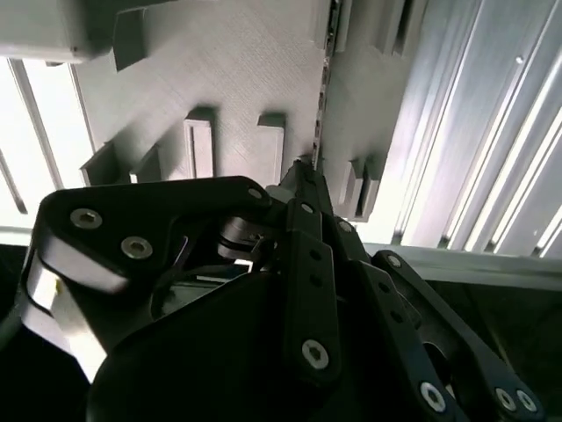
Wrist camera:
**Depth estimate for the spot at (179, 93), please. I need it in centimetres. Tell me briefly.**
The distance between the lens and the spot at (179, 93) is 22.3 centimetres.

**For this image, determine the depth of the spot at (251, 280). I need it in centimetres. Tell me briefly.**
The camera sees the spot at (251, 280) at a depth of 8.6 centimetres.

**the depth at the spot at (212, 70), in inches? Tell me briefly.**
Seen from the camera, the spot at (212, 70) lies at a depth of 8.4 inches.

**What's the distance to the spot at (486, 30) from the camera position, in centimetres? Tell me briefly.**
In this image, the depth of the spot at (486, 30) is roughly 19.8 centimetres.

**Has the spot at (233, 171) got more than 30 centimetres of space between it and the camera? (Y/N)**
N

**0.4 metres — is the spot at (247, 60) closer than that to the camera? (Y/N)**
Y

